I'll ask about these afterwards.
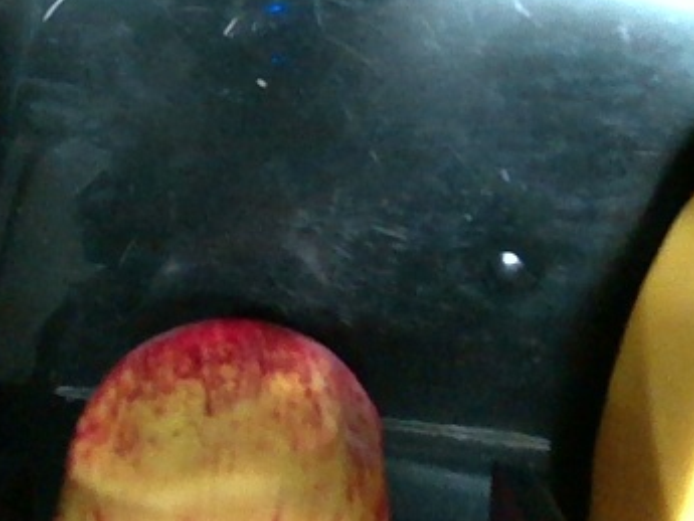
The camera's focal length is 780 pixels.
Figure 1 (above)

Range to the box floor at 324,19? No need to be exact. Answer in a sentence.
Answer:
The estimated depth of the box floor at 324,19 from the camera is 6 in.
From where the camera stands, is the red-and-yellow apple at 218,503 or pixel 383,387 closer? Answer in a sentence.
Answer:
Of pixel 383,387 and the red-and-yellow apple at 218,503, the one nearer the lens is the red-and-yellow apple at 218,503.
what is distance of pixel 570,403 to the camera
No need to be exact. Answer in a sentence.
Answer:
Pixel 570,403 lies at roughly 8 in from the camera.
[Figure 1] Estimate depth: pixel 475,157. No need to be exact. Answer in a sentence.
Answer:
In camera coordinates, pixel 475,157 has a depth of 7 in.
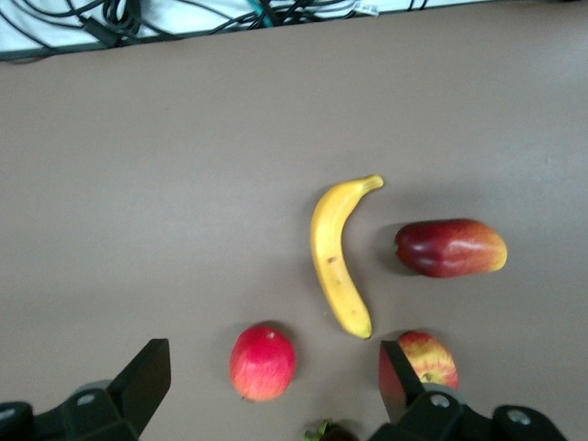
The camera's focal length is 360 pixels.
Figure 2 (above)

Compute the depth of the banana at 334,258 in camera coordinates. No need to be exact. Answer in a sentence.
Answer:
The depth of the banana at 334,258 is 16 in.
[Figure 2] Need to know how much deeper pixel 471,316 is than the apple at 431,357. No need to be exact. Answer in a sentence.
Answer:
From the camera, pixel 471,316 is more distant than the apple at 431,357 by 2 in.
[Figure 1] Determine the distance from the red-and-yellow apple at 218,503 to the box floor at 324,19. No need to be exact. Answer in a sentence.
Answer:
The vector from the red-and-yellow apple at 218,503 to the box floor at 324,19 has a length of 4 in.
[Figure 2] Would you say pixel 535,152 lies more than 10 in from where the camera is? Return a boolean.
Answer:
True
